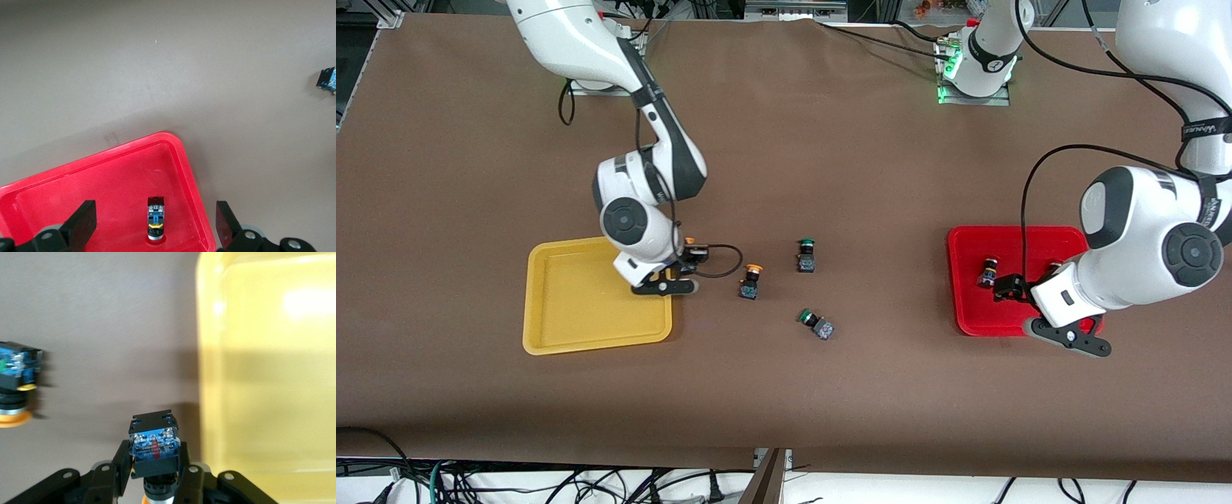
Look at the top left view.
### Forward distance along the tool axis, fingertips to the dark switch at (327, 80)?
Around 8.2 inches forward.

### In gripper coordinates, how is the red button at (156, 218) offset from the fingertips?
To get to the red button at (156, 218): 0.5 inches left, 4.3 inches down and 6.8 inches forward.

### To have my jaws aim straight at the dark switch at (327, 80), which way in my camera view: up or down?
Camera frame says up.

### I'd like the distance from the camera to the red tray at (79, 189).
I'd say 14.2 inches.

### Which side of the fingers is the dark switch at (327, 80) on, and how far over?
Roughly 11.5 inches right for the dark switch at (327, 80).

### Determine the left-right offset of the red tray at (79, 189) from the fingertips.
That's 5.9 inches left.

